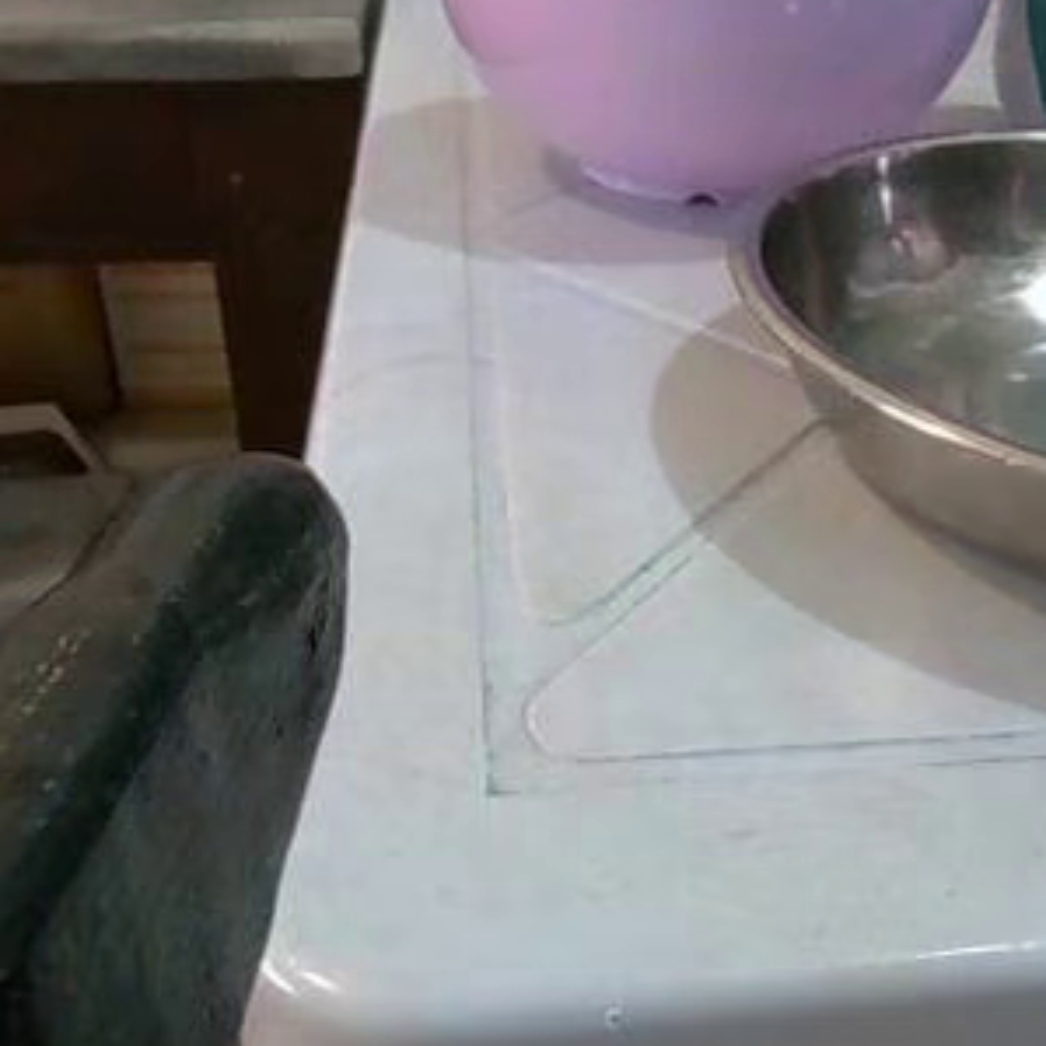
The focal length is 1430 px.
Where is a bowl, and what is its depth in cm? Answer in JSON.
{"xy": [704, 36], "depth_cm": 29.6}
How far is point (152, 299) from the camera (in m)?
0.986
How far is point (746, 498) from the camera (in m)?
0.236
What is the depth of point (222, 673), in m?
0.075
